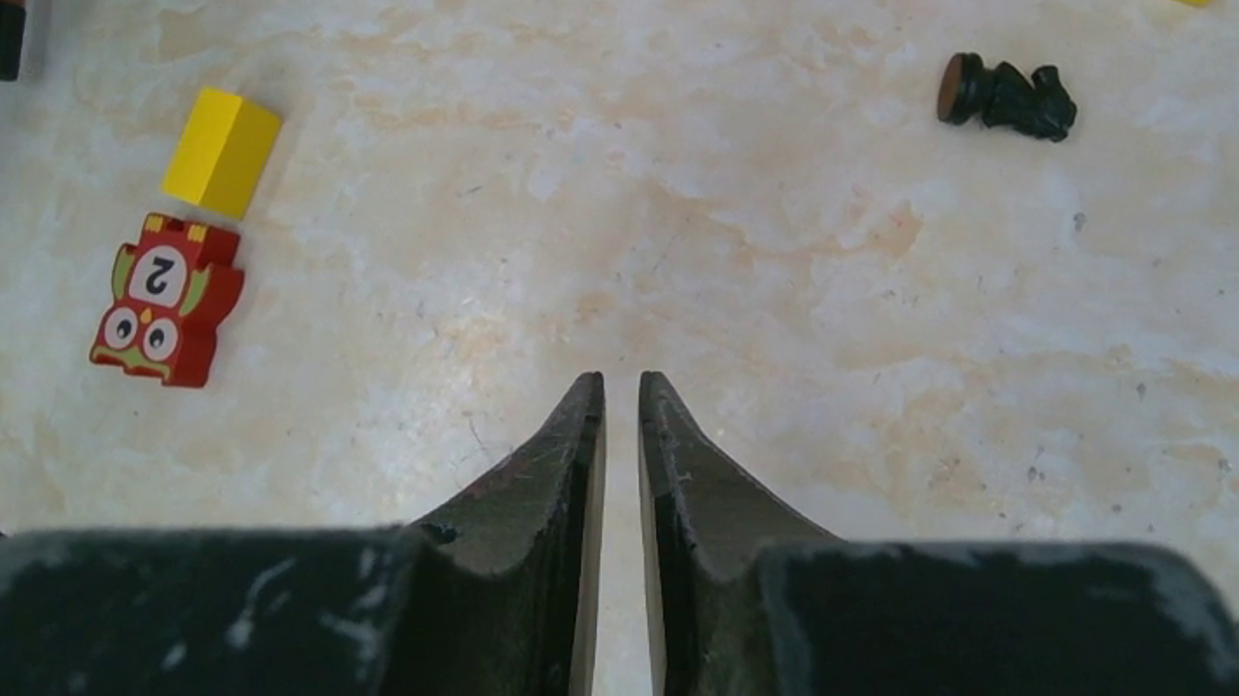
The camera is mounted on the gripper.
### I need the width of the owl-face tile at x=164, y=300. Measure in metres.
0.052 m

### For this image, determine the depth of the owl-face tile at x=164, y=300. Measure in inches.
12.5 in

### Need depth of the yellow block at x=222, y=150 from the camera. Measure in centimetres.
31.9 cm

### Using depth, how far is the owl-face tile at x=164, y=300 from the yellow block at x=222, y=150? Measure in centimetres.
6.8 cm

